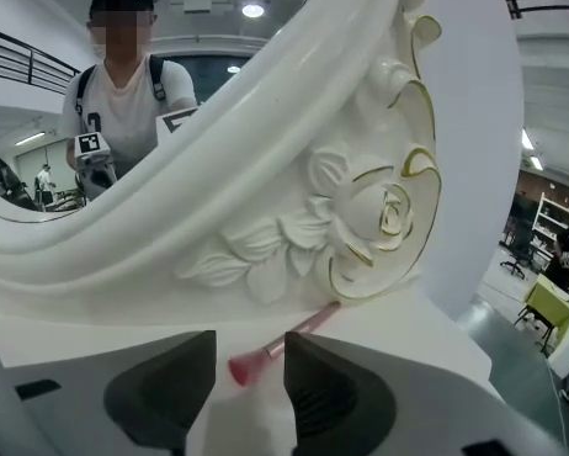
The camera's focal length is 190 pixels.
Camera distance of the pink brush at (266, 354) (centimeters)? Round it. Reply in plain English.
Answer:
11 centimetres or so.
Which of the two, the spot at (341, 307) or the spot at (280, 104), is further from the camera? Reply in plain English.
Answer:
The spot at (341, 307) is more distant.
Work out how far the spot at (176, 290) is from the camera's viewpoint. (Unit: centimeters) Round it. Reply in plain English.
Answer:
It's about 10 centimetres away.
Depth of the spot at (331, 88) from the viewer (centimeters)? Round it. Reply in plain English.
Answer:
9 centimetres or so.
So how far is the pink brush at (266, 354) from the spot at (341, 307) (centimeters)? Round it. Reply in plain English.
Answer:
It's about 9 centimetres.
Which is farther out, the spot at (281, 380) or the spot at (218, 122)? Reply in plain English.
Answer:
Farther: the spot at (281, 380)
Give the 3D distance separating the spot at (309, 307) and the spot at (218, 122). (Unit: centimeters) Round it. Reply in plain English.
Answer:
Close to 15 centimetres.
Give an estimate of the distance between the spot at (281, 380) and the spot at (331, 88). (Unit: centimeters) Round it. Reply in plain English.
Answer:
About 18 centimetres.
